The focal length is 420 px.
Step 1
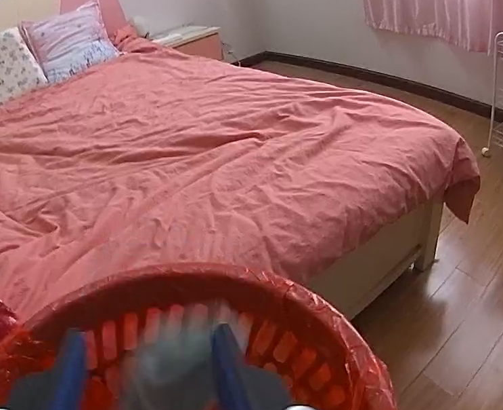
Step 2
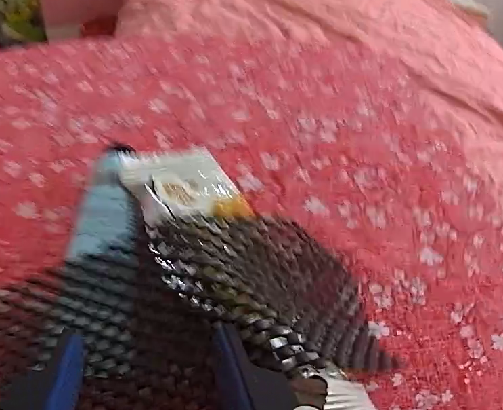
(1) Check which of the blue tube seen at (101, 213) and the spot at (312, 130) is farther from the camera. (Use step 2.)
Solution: the spot at (312, 130)
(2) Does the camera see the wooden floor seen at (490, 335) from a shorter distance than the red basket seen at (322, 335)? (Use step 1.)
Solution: nope
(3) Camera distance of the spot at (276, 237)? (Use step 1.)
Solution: 0.68 meters
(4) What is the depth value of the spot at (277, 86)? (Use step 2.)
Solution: 0.30 meters
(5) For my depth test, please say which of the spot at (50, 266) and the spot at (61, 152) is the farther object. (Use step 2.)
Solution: the spot at (61, 152)
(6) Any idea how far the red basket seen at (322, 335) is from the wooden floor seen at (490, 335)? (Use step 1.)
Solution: 1.00 meters
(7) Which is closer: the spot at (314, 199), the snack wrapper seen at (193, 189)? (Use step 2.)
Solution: the snack wrapper seen at (193, 189)
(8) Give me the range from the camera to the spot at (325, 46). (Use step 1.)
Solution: 2.60 meters
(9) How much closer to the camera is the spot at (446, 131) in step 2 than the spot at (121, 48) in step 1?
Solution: 1.75 meters
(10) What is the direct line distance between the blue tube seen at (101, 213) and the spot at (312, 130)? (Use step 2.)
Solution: 0.15 meters
